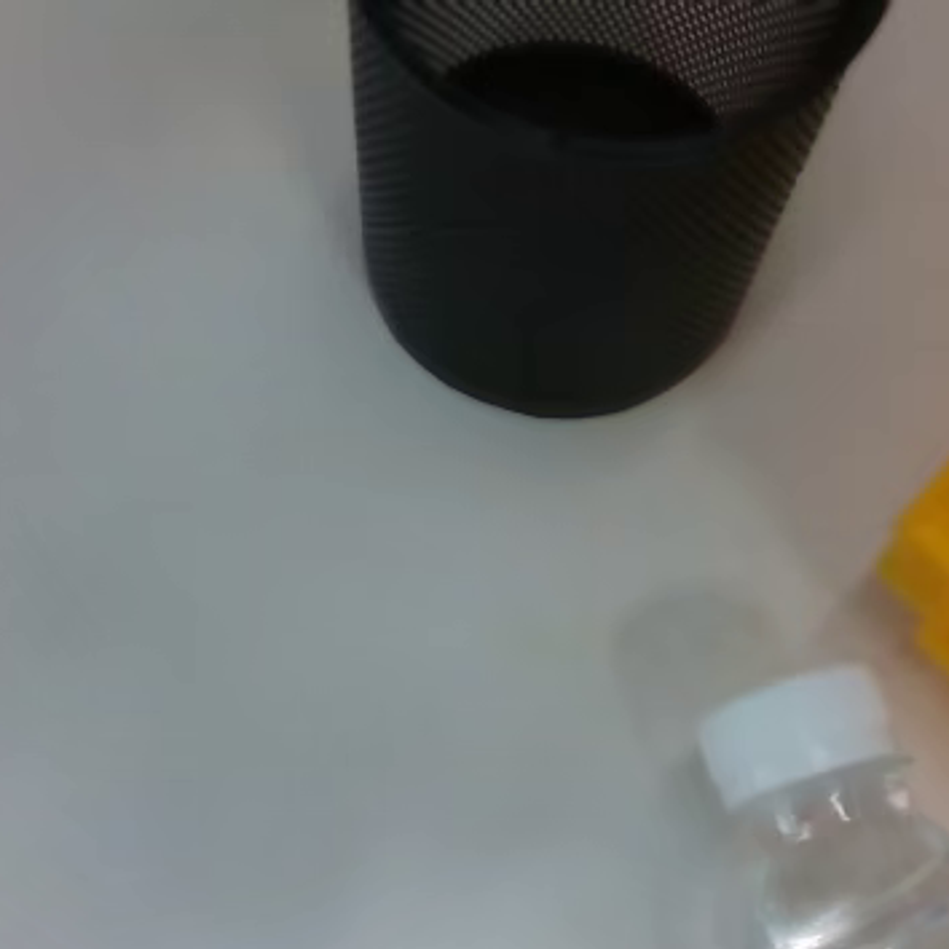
Please tell me how long the bottle cap is. Answer in cm. Roughly is fine.
Answer: That's around 3 cm.
How far is the bottle cap from where the picture was taken? Answer in cm. Roughly is fine.
Answer: The bottle cap sits about 27 cm away.
